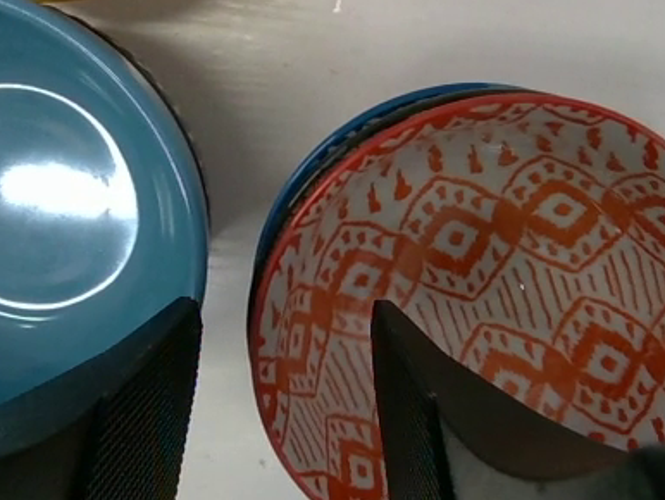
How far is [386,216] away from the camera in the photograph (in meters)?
0.190

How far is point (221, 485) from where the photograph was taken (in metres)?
0.270

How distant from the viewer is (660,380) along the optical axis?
181 millimetres

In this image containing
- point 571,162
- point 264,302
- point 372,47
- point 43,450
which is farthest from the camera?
point 372,47

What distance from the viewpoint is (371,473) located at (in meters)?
0.179

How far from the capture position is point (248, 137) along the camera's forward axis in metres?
0.227

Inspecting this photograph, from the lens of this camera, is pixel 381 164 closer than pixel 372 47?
Yes

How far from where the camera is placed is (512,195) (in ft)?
0.623

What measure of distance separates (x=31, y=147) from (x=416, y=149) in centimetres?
10.4

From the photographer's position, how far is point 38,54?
156 mm

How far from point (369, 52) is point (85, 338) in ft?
0.413

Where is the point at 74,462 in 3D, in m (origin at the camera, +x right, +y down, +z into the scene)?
(-0.029, 0.024, 0.074)

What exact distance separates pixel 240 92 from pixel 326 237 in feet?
0.233

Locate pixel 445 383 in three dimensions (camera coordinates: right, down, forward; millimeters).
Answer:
(16, 19, 96)

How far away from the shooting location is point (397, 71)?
0.222 meters

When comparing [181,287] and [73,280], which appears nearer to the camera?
[181,287]

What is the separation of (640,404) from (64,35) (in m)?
0.170

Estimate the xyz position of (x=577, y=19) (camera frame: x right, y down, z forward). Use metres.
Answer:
(0.080, -0.075, 0.220)

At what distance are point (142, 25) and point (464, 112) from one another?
117 millimetres

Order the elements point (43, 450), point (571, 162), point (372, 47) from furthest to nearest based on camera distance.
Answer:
point (372, 47) → point (571, 162) → point (43, 450)

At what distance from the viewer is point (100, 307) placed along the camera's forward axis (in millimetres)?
191

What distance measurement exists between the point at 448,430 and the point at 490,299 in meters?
0.130

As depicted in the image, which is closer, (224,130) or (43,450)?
(43,450)
